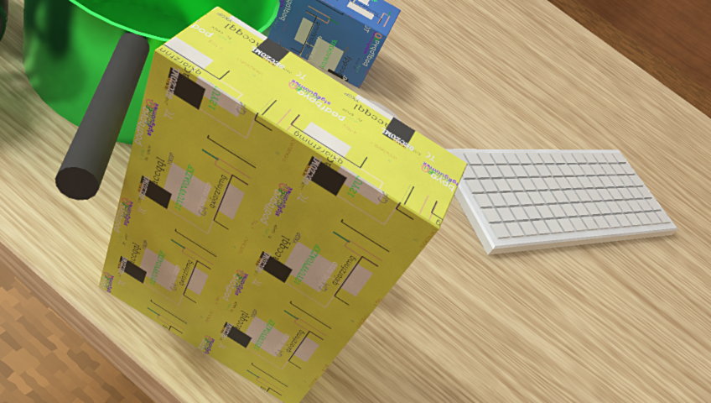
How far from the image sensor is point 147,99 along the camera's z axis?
0.337 meters

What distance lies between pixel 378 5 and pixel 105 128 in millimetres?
421

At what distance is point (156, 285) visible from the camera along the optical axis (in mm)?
433

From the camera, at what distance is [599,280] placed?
2.265 feet

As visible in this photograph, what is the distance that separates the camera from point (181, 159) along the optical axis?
0.353 meters

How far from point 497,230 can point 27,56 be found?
449mm

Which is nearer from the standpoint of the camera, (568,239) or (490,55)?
(568,239)

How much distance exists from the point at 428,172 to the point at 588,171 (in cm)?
50.9

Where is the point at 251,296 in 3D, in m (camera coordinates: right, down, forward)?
(-0.063, 0.058, 0.402)

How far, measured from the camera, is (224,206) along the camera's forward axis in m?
0.363

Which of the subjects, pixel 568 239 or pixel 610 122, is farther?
pixel 610 122

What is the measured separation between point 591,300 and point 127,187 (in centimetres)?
47.9

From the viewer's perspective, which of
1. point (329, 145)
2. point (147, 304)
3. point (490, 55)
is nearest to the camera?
point (329, 145)

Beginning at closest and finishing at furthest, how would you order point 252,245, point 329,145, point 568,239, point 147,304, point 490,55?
1. point 329,145
2. point 252,245
3. point 147,304
4. point 568,239
5. point 490,55

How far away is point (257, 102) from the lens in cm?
32.1

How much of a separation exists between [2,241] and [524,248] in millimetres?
466

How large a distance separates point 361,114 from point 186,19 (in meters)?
0.399

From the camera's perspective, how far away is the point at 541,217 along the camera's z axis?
69.5 cm

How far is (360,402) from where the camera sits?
0.486 meters

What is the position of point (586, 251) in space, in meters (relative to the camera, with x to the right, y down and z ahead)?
(0.251, 0.054, 0.714)

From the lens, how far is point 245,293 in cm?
40.3

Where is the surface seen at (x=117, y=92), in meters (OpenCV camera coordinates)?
(-0.146, -0.067, 0.404)
